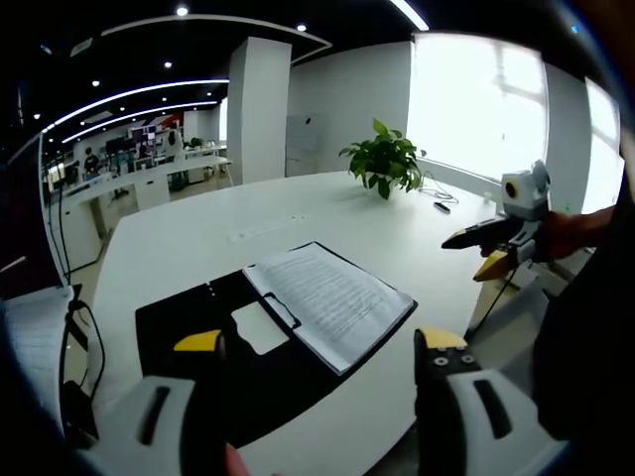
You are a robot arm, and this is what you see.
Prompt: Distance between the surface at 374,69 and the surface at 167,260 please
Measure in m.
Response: 3.090 m.

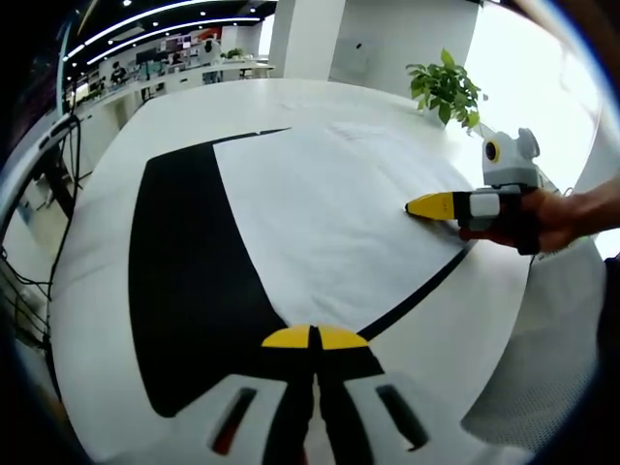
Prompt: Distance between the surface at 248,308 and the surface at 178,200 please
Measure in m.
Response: 0.139 m.

